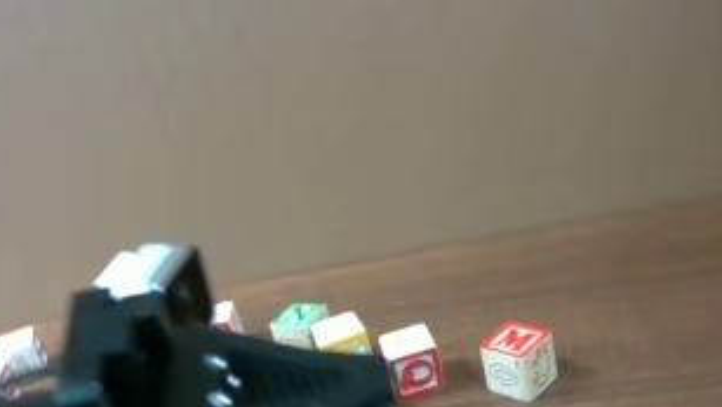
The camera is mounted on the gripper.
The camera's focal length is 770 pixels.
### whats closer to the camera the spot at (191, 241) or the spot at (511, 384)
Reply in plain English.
Depth-wise, of the spot at (191, 241) and the spot at (511, 384), the nearer is the spot at (511, 384).

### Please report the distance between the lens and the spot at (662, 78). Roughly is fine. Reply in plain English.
Along the camera's viewing axis, the spot at (662, 78) is 23 inches out.

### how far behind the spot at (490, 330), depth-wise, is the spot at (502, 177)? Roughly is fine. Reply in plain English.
From the camera, the spot at (502, 177) is more distant than the spot at (490, 330) by 5 inches.

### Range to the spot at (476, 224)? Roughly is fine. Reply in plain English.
The z-distance from the camera to the spot at (476, 224) is 25 inches.

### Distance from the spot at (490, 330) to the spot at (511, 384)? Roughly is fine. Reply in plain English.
Measured point to point, the spot at (511, 384) and the spot at (490, 330) are 3 inches apart.

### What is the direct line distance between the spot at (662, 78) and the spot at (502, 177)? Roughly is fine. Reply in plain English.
From the spot at (662, 78) to the spot at (502, 177) it is 6 inches.

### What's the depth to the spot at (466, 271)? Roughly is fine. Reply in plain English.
From where the picture was taken, the spot at (466, 271) is about 23 inches away.

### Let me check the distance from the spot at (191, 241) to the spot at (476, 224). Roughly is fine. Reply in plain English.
The Euclidean distance from the spot at (191, 241) to the spot at (476, 224) measures 9 inches.

